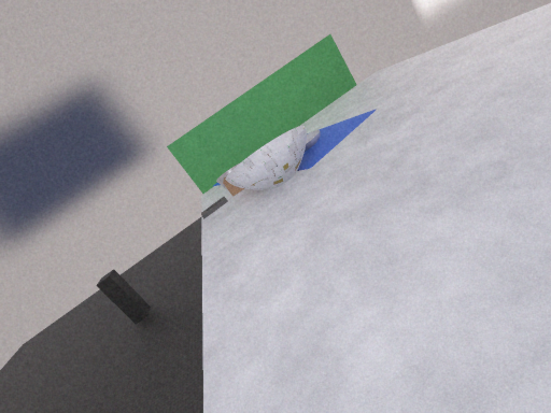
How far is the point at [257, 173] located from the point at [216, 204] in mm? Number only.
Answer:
273
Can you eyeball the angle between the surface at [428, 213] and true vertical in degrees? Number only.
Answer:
90
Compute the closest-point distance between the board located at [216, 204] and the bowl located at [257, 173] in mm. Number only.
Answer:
114
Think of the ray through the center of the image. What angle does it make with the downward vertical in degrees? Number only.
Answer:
73
